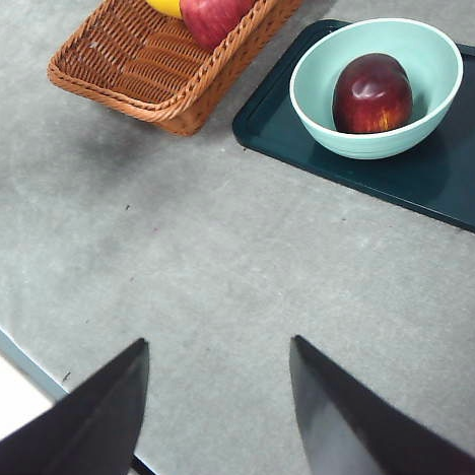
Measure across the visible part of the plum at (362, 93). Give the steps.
Physical size ≈ 5.4 cm
Edges: (334, 93), (411, 93)
Apparent size = 411 − 334 = 77 px
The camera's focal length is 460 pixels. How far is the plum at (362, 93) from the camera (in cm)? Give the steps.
Depth = focal length × physical size ÷ apparent size = 460 × 5.4 ÷ 77 = 32.3 cm
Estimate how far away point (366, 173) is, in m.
0.364
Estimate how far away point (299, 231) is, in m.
0.361
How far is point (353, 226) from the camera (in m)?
0.349
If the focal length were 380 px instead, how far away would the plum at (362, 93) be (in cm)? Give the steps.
Depth = focal length × physical size ÷ apparent size = 380 × 5.4 ÷ 77 = 26.6 cm
